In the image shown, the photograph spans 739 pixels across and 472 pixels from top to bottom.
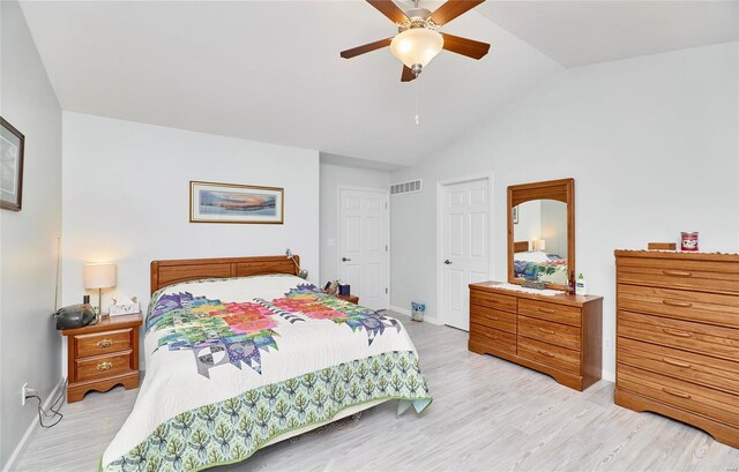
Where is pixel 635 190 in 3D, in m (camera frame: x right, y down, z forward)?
(2.38, -0.40, 2.99)

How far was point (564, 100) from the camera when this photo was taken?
347 cm

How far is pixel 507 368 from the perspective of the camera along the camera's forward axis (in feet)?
11.1

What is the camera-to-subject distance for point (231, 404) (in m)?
1.83

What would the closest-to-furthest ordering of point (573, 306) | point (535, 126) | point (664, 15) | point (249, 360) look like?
1. point (249, 360)
2. point (664, 15)
3. point (573, 306)
4. point (535, 126)

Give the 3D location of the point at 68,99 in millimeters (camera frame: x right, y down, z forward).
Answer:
(-2640, -1196, 2936)

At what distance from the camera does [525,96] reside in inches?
149

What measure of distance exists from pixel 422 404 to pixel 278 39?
2.98 meters

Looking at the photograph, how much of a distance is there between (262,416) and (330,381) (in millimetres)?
447

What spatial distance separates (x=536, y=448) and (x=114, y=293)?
3.82m

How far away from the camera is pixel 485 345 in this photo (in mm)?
3711

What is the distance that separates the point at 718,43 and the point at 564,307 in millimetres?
2357

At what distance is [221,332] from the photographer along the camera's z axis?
2.21 m

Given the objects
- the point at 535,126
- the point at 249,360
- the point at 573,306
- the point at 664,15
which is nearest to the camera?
the point at 249,360

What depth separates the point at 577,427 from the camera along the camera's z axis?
237cm

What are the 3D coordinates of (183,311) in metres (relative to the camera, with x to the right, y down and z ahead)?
(-1.52, 0.61, 2.73)

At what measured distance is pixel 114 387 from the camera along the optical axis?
2.96m

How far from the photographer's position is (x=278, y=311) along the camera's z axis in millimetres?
2760

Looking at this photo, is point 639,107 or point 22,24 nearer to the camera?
point 22,24

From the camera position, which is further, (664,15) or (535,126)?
(535,126)

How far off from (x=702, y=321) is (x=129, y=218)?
4844mm

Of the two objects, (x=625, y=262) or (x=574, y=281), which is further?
(x=574, y=281)

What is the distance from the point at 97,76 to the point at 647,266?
459cm
